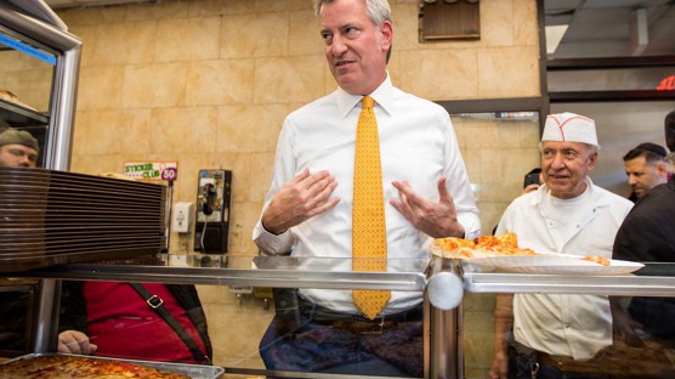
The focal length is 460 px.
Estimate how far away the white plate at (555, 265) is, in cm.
89.7
